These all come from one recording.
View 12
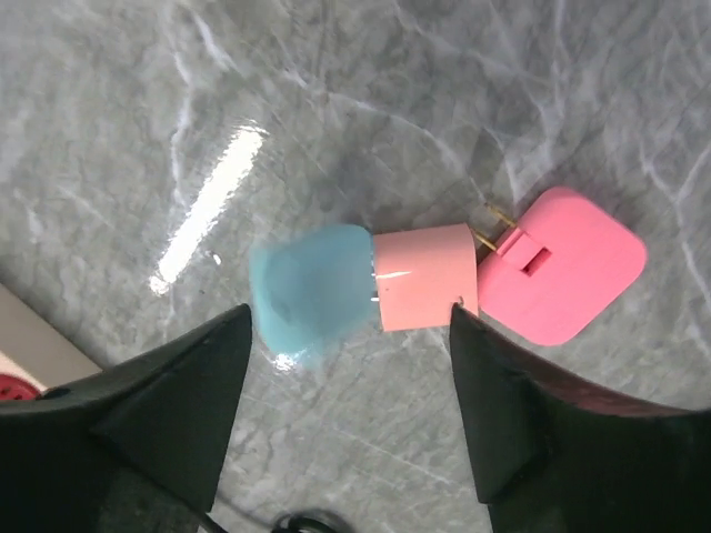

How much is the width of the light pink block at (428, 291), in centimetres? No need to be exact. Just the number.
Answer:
4
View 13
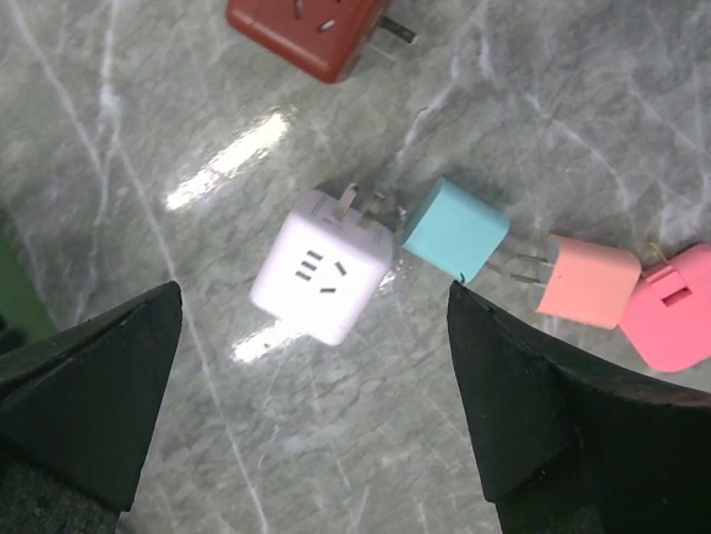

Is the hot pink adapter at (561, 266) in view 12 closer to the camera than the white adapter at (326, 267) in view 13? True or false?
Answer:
true
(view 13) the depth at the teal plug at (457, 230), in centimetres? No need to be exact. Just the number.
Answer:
25
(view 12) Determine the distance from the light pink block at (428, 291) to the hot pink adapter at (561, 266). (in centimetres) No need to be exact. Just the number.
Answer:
6
